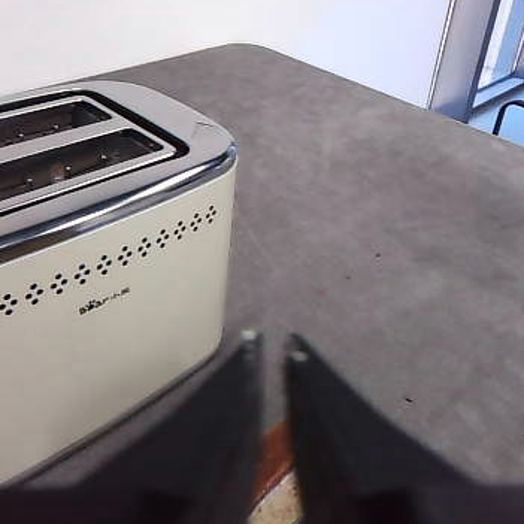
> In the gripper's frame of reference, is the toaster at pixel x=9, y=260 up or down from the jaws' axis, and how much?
down 0.056 m
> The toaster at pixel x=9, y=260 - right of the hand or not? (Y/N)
N
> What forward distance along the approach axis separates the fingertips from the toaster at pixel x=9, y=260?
0.174 m
